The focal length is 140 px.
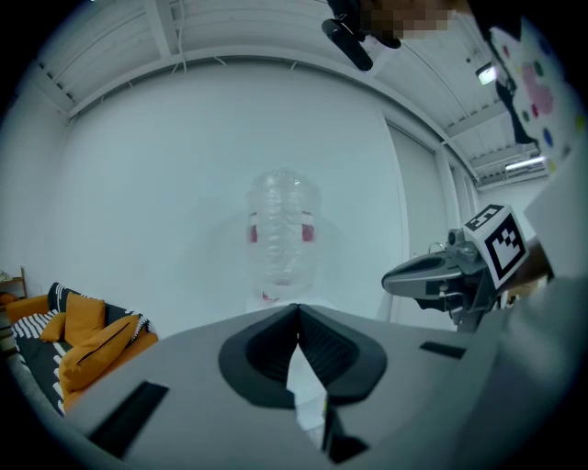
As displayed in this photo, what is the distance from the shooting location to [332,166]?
0.817m

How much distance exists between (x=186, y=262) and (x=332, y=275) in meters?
0.790

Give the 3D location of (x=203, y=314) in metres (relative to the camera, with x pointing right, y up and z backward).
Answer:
(-0.471, -0.410, -0.588)

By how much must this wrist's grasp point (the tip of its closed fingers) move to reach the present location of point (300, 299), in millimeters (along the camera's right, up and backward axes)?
(17, -180, -367)

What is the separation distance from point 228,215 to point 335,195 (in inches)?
24.50

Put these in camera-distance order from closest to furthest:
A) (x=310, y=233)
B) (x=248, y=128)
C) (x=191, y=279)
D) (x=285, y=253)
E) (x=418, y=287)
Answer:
(x=418, y=287) → (x=285, y=253) → (x=310, y=233) → (x=191, y=279) → (x=248, y=128)

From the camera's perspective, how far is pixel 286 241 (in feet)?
1.377

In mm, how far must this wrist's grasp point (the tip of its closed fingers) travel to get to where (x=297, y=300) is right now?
400

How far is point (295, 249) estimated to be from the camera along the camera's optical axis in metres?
0.429

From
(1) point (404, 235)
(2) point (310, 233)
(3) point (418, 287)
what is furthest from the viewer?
(1) point (404, 235)

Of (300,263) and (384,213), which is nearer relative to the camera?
(300,263)

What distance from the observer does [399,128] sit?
4.254 ft

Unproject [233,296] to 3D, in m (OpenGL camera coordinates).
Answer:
(-0.303, -0.309, -0.633)

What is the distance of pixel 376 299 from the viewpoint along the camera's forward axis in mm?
836

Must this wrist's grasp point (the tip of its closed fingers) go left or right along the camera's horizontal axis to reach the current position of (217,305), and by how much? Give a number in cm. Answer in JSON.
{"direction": "left", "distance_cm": 39.9}

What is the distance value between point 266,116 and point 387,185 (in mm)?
1009

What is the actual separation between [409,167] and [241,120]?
1.761 m

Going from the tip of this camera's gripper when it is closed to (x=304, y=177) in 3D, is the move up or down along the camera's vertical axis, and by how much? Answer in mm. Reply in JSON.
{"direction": "up", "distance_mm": 275}

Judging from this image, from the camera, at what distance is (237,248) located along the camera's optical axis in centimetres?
65.5

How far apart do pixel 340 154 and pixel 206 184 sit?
33.64 inches

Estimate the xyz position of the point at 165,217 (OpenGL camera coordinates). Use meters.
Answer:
(-0.676, 0.099, -0.573)

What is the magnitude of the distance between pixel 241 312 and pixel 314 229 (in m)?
0.557

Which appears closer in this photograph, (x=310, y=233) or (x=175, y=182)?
(x=310, y=233)

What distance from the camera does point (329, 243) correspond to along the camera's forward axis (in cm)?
77.6

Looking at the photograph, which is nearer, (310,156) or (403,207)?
(310,156)

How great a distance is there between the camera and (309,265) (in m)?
0.487

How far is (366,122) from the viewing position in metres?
0.942
